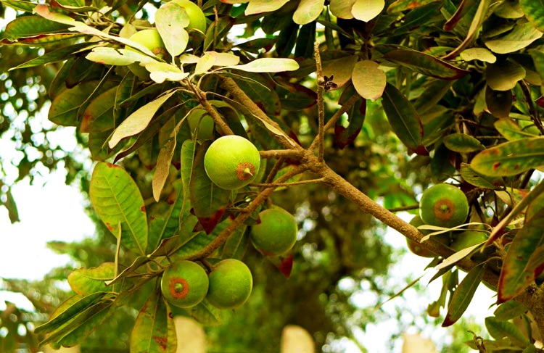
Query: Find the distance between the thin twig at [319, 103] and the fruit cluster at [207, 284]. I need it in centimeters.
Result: approximately 29.5 cm
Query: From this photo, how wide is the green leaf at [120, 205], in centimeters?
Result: approximately 6.2 cm
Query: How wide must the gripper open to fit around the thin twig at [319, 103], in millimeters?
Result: approximately 7 mm
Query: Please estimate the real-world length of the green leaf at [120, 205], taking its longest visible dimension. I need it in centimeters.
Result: approximately 13.4 cm
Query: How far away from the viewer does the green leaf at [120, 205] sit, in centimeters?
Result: approximately 128.8 cm
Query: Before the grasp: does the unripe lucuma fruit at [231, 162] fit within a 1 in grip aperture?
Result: no
